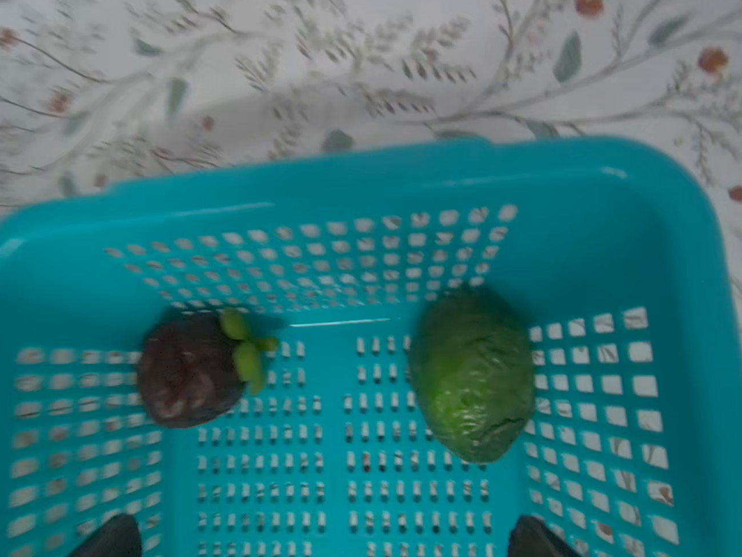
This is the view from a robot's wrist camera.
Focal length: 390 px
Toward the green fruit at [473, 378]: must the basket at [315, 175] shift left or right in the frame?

right

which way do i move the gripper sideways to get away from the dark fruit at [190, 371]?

right

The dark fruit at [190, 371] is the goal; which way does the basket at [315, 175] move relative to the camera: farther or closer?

farther

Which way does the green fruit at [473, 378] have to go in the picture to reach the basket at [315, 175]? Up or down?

up

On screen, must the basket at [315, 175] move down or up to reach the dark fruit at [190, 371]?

down

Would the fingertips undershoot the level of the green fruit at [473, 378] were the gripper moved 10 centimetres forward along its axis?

no

